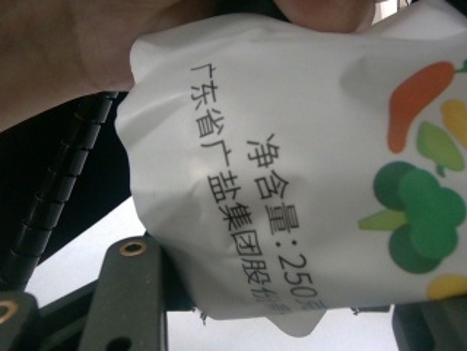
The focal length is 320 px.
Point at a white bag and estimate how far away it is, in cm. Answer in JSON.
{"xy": [279, 146], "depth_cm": 6.6}
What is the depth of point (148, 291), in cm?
6.4
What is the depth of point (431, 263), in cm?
6.1
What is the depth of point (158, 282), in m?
0.066
